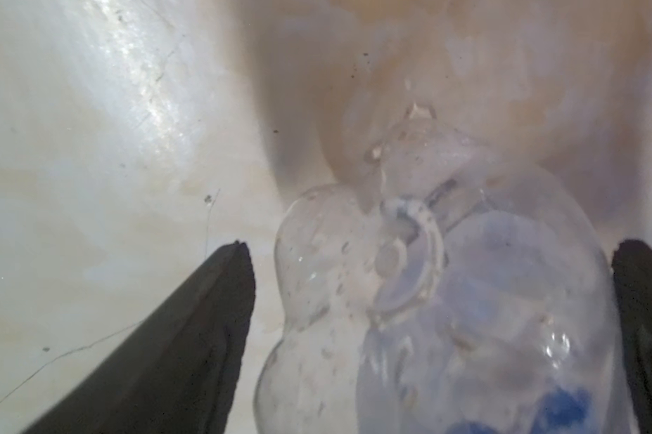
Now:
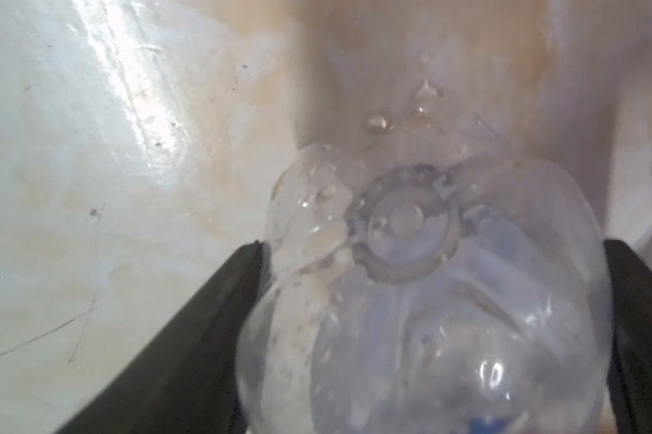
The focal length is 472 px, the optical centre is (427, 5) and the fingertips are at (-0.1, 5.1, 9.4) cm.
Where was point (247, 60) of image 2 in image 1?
[368, 48]
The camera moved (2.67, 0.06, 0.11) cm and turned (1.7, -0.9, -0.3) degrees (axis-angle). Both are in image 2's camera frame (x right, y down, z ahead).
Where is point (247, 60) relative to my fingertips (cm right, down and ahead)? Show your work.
Same point in image 1: (368, 48)
Lens distortion: small
Corrected for the turn = (368, 48) rotated by (-1.7, 0.9, 0.3) degrees = (375, 62)
Shift in x = 375 - 247 = 128 px
Pixels from centre = 375 - 427 = -52 px
Depth = (focal length × move right - pixels from centre × move ahead) / shift = (472 × 2.67 - (-52) × 0.11) / 128 = (1260.24 - (-5.72)) / 128 = 1265.96 / 128 = 9.9 cm
Right of the camera = (x - centre x) × depth / focal length = (247 - 427) × 9.9 / 472 = -3.8 cm
Down from the camera = (y - centre y) × depth / focal length = (60 - 5) × 9.9 / 472 = 1.2 cm
Offset = (right, down, depth) - fingertips = (-3.8, 1.2, 9.9) - (-0.1, 5.1, 9.4) = (-3.7, -3.9, 0.5) cm
Would the fingertips close on that exact spot? no
